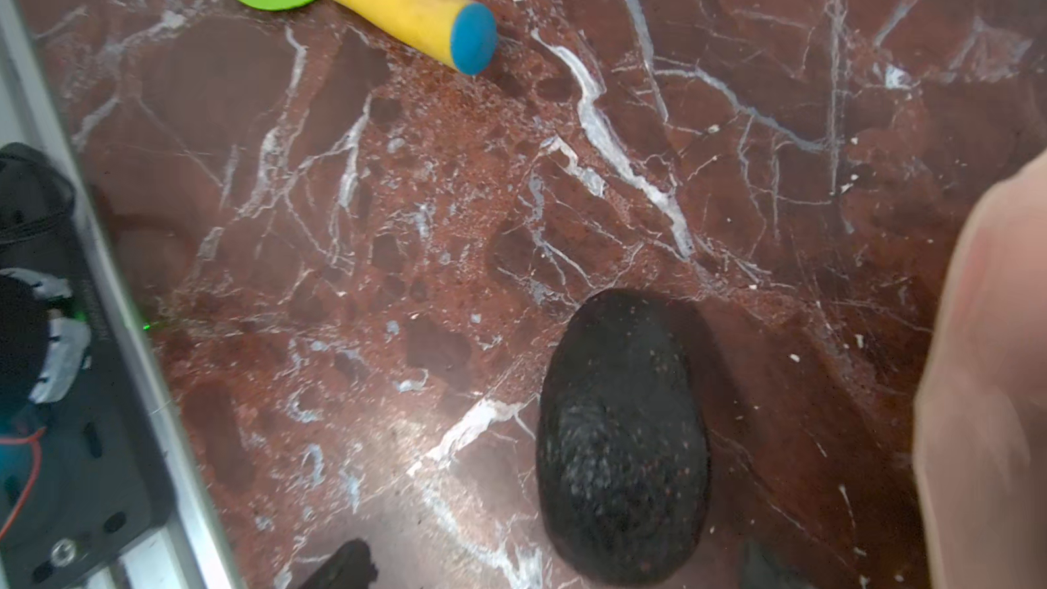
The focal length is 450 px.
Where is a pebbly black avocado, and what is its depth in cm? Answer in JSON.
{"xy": [624, 449], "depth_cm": 12.5}
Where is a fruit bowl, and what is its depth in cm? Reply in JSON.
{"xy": [1032, 449], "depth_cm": 15.7}
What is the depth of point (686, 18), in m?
0.209
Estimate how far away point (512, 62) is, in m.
0.214
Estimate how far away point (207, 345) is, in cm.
20.7
